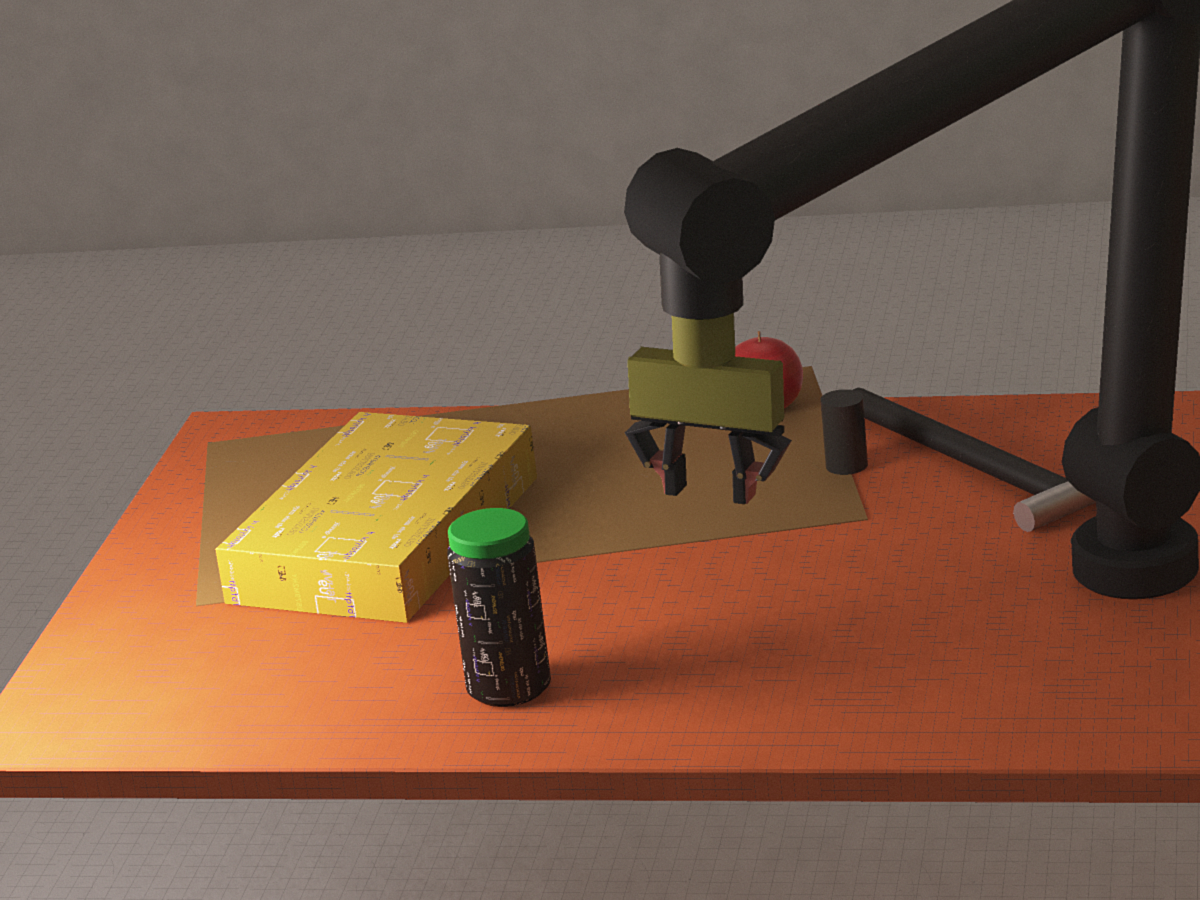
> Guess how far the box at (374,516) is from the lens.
2.75m
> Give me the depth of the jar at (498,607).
2.50m
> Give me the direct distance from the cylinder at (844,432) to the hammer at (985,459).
0.13m
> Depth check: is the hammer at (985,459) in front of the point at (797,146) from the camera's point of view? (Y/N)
N
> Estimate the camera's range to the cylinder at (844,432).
2.84m
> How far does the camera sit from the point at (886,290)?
4.94m
